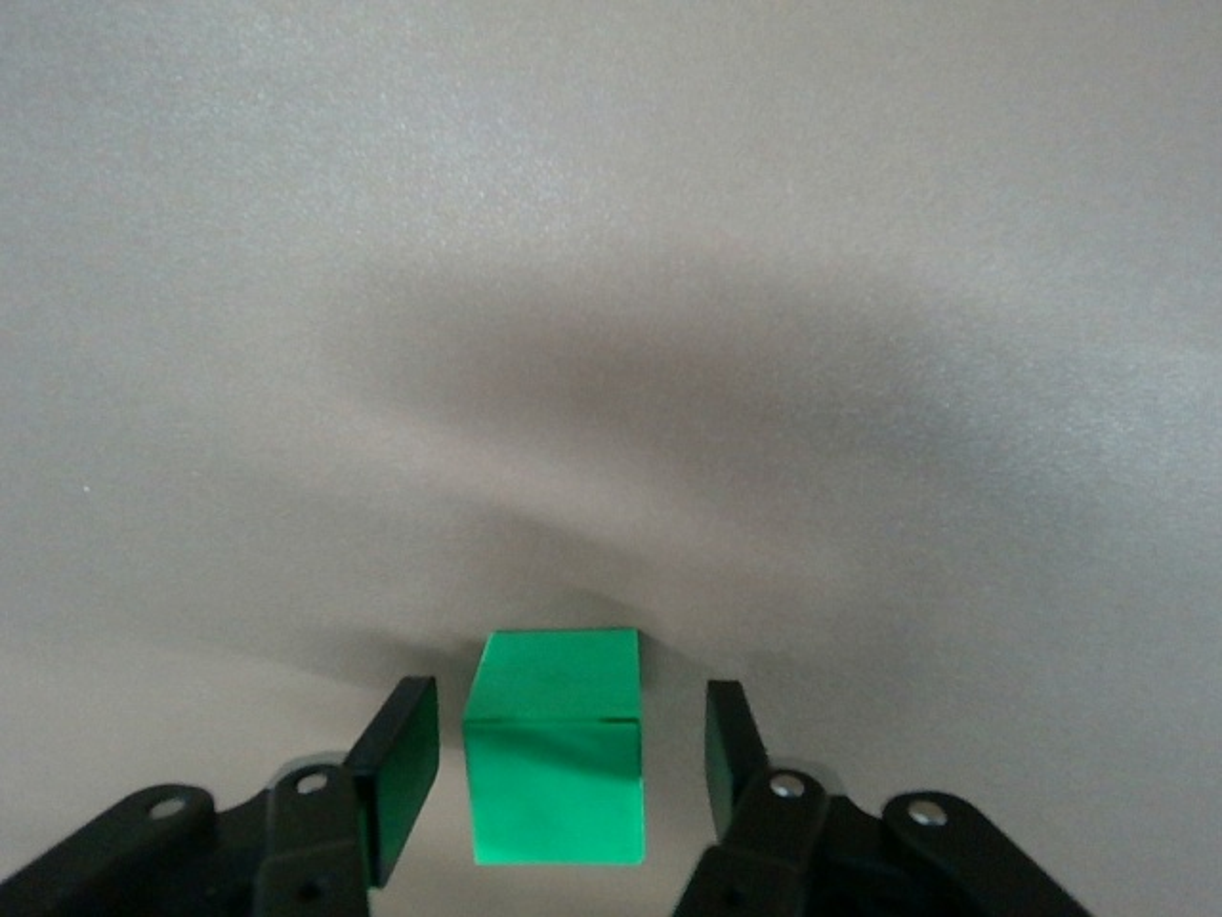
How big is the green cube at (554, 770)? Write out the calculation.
Real span ≈ 4.6 cm
Edge pixels: (552, 630), (556, 861)
Span in pixels = √((556 − 552)² + (861 − 630)²) = 231 px
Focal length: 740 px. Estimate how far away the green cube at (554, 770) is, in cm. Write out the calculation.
Depth = focal length × real span ÷ span in pixels = 740 × 4.6 ÷ 231 = 14.7 cm
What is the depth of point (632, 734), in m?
0.133
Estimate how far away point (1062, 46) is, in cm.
13.4
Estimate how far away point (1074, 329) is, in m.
0.148
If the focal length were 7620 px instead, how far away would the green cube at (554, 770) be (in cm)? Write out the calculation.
Depth = focal length × real span ÷ span in pixels = 7620 × 4.6 ÷ 231 = 151.7 cm
